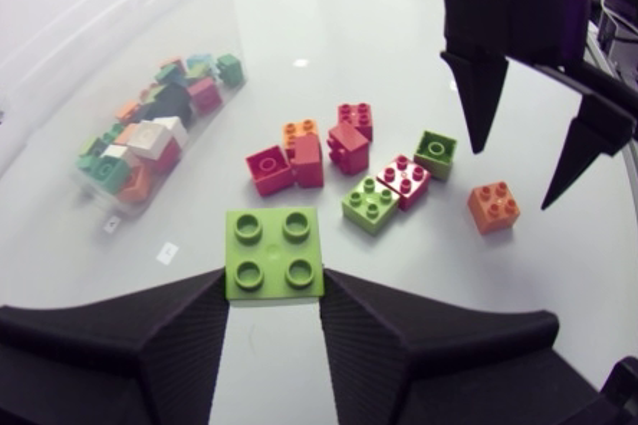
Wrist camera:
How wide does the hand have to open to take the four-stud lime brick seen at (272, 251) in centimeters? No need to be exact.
3 cm

